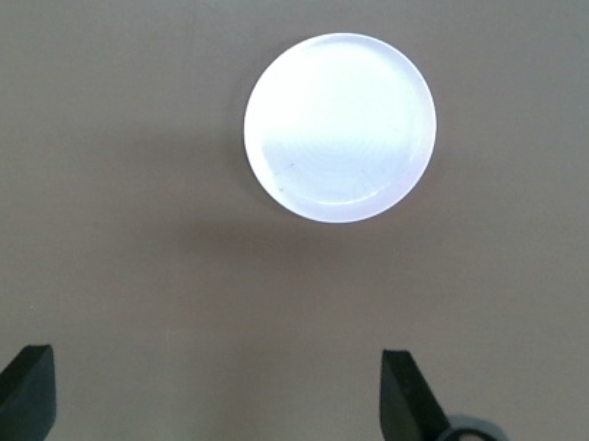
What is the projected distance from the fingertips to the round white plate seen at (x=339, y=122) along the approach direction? 38.7 centimetres
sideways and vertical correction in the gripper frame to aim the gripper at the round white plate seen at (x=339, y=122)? Right 9.2 centimetres / up 5.2 centimetres
